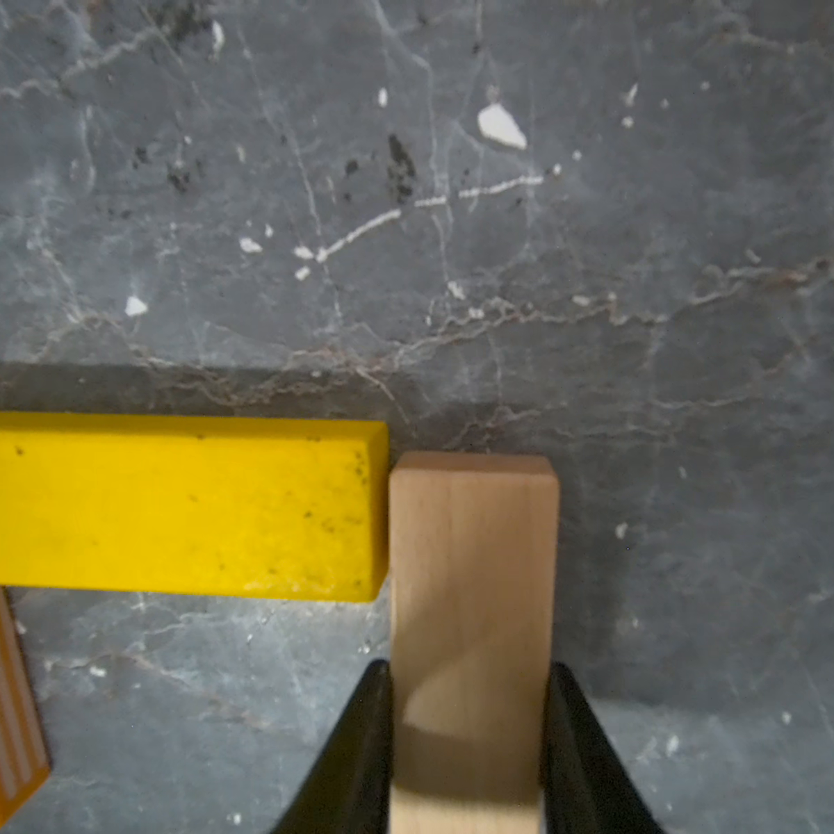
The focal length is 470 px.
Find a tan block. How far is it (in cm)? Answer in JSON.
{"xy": [470, 563], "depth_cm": 8.0}
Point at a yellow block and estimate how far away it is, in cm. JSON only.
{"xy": [131, 504], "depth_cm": 8.4}
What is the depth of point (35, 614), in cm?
10.7
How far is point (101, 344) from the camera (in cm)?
9.4
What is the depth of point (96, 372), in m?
0.095
